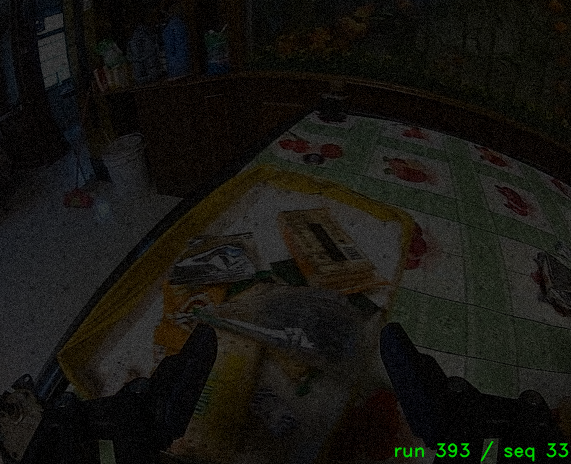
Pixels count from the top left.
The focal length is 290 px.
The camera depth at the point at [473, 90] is 982 mm.
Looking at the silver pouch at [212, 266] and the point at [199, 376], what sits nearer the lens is the point at [199, 376].
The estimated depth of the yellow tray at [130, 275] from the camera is 205 mm.
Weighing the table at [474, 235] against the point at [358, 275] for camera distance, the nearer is the point at [358, 275].
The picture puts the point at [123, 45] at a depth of 1397 mm.
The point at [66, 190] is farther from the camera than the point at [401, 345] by 1883 mm.
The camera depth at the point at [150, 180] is 1809 mm.
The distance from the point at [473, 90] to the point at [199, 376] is 1440 mm.
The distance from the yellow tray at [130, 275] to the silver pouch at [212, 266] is 71 mm.
